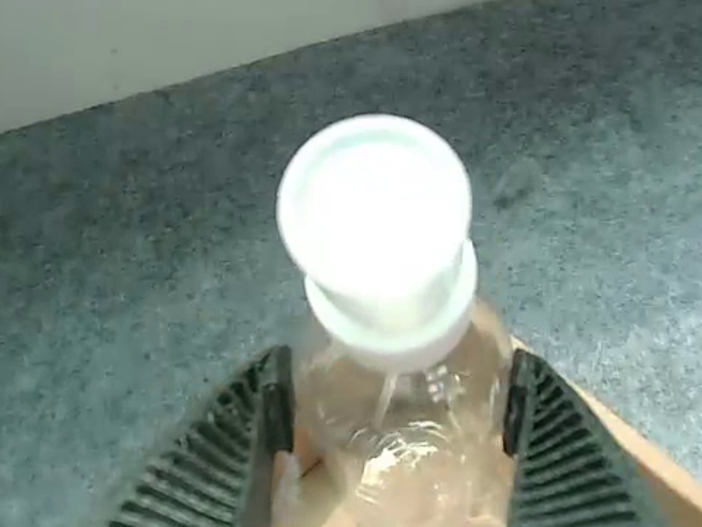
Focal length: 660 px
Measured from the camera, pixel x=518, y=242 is 23.5cm away.
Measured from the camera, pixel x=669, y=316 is 21.1cm away.
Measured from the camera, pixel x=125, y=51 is 28.5cm away.
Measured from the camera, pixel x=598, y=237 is 23.2cm away.
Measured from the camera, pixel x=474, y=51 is 29.8cm away.
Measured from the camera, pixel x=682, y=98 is 26.8cm away.
